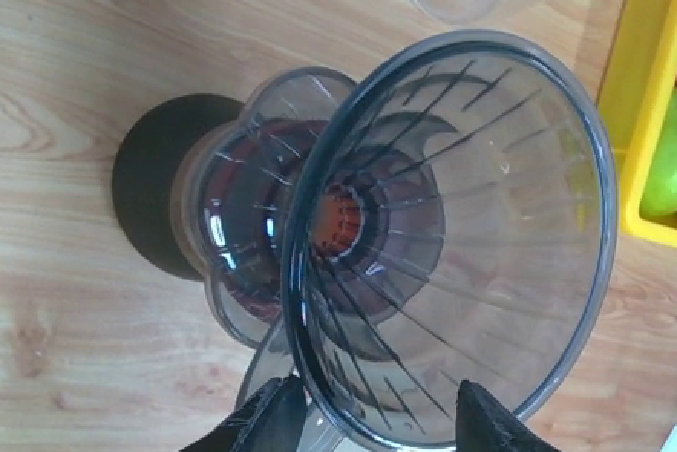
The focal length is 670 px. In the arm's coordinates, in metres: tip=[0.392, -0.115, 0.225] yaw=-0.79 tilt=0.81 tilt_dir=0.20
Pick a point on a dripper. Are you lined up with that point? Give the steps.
Dripper: at (454, 230)
Going straight down, the gripper lands at: (255, 317)
Offset right in the image ≈ 0.048 m
Offset up in the image ≈ 0.030 m
Image right, in the arm's axes = (cos(yaw), sin(yaw)) = (cos(-0.79), sin(-0.79)) = (0.704, -0.710)
Image up, in the arm's axes = (-sin(yaw), cos(yaw)) = (0.710, 0.704)
Move = offset right × image right + offset up × image up = 0.048 × (0.704, -0.710) + 0.030 × (0.710, 0.704) = (0.055, -0.013) m
Goal = tip + move = (0.392, -0.115) + (0.055, -0.013) = (0.447, -0.128) m
Distance to move = √(0.055² + (-0.013)²) = 0.057 m
Lined up (within 0.02 m)? 0.057 ≥ 0.02, so no
